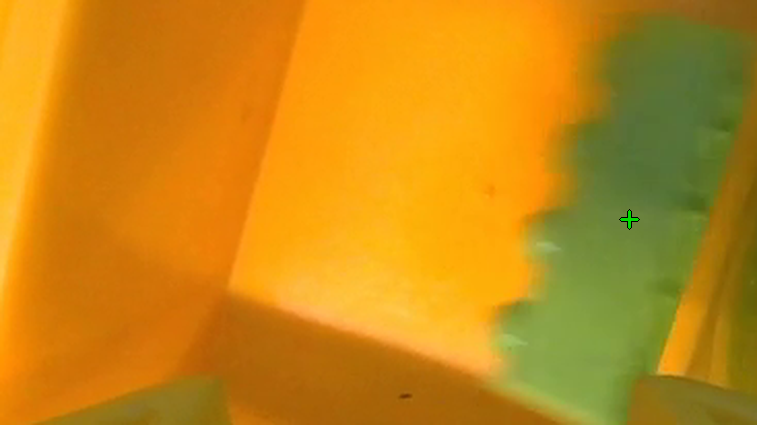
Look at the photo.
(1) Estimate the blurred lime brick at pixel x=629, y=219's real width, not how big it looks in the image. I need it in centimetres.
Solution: 2.8
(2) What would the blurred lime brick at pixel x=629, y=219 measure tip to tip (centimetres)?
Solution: 8.1
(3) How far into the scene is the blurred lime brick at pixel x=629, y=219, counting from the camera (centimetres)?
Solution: 15.8
